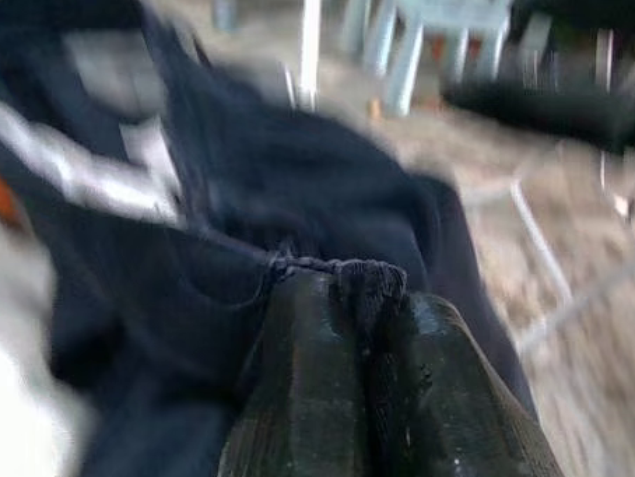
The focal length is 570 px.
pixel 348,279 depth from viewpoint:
86 millimeters
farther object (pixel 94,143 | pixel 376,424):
pixel 94,143
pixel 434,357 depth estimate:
66 millimeters
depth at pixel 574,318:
1093 millimeters
